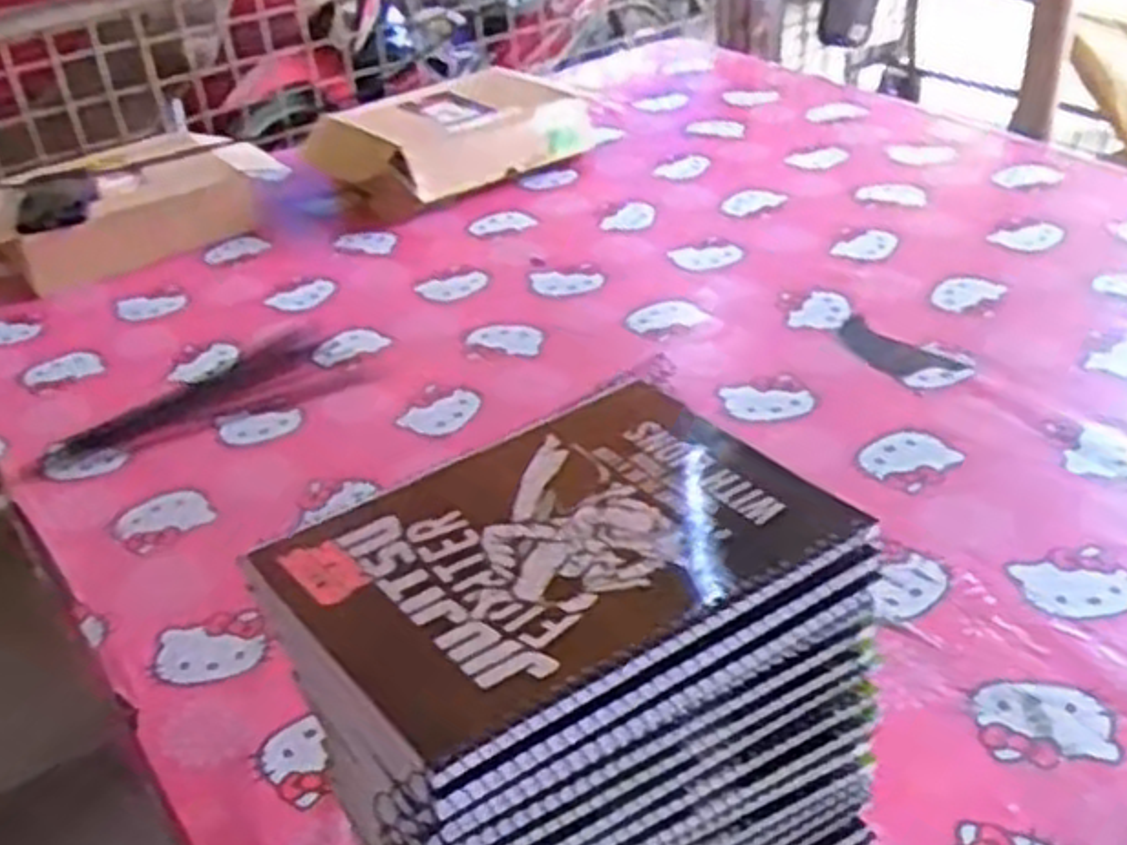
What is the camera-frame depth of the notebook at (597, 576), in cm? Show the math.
Edge pixels: (346, 719), (832, 495)
Real size across the line of sight ≈ 20.8 cm
Size in the image = sqrt((832 - 346)^2 + (719 - 495)^2) = 535 px
Focal length ≈ 1180 px
Distance = focal length * real size / size in the image = 1180 * 20.8 / 535 = 45.9 cm
